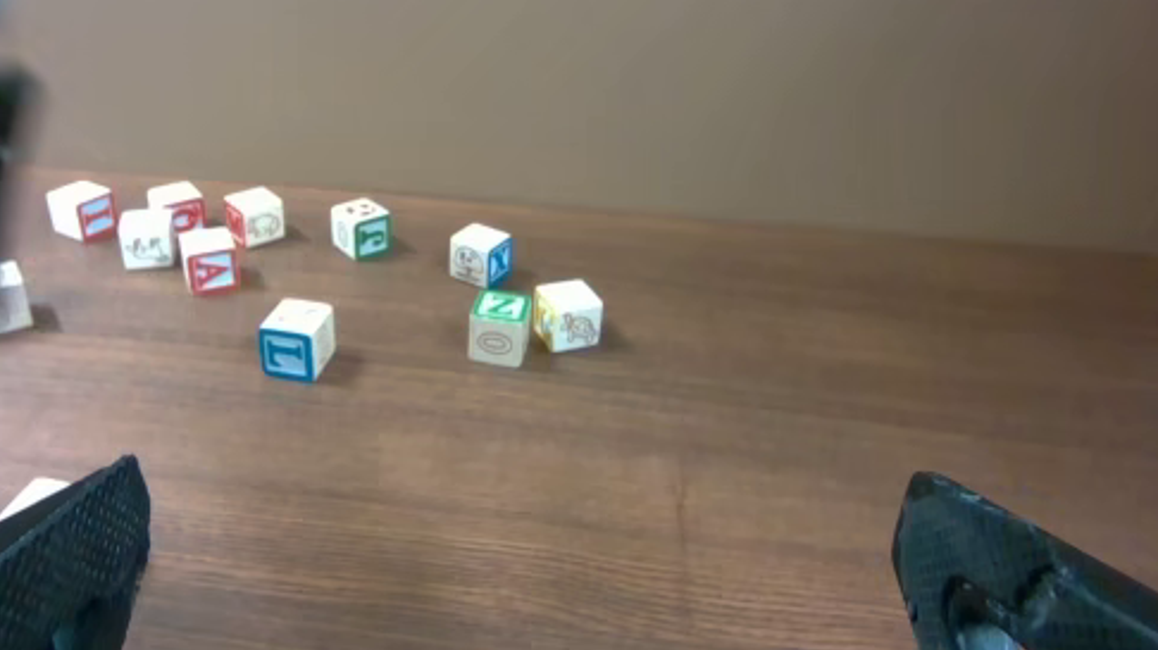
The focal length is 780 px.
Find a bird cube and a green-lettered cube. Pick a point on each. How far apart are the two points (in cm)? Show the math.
Bird cube: at (296, 336), depth ≈ 40.4 cm
Green-lettered cube: at (501, 308), depth ≈ 43.5 cm
Offset in the image plane ≈ 10.7 cm
Depth offset = 43.5 - 40.4 = 3.1 cm
Straight-line distance = √(offset in the image plane² + depth offset²) = √(10.7² + 3.1²) = 11.1 cm
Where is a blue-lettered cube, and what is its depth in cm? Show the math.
Pixel: (480, 251)
Edge pixels: (449, 255), (511, 255)
Size in pixels = 511 - 449 = 62 px
Actual size ≈ 4.1 cm
Depth = focal length · actual size / size in pixels = 780 · 4.1 / 62 = 51.6 cm
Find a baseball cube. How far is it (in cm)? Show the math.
Pixel: (570, 310)
Edge pixels: (534, 315), (601, 315)
Size in pixels = 601 - 534 = 67 px
Actual size ≈ 3.9 cm
Depth = focal length · actual size / size in pixels = 780 · 3.9 / 67 = 45.4 cm
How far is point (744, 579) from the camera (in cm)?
31.5
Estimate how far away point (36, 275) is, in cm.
49.4
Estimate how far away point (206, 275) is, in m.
0.483
